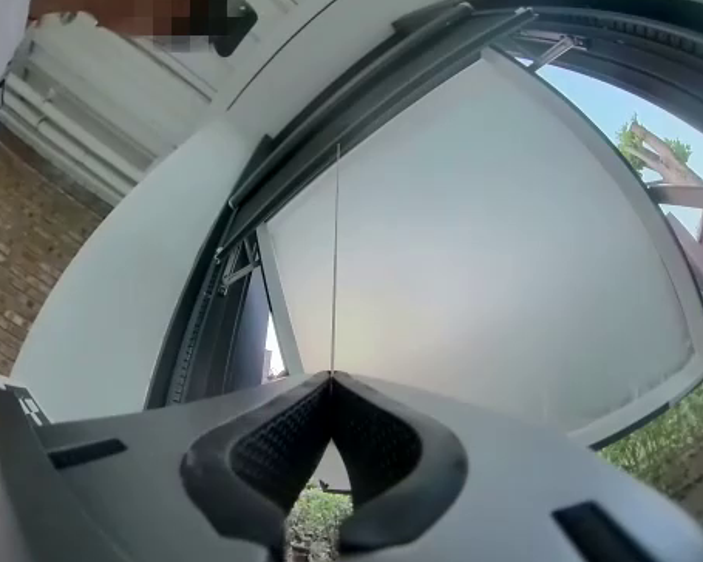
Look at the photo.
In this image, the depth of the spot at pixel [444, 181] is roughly 43.8 centimetres.
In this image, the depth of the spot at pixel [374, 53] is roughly 82.3 centimetres.
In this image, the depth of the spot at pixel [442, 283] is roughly 42.2 centimetres.
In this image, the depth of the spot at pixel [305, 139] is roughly 52.2 centimetres.
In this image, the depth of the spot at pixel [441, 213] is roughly 43.7 centimetres.
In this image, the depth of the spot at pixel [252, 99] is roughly 97.5 centimetres.
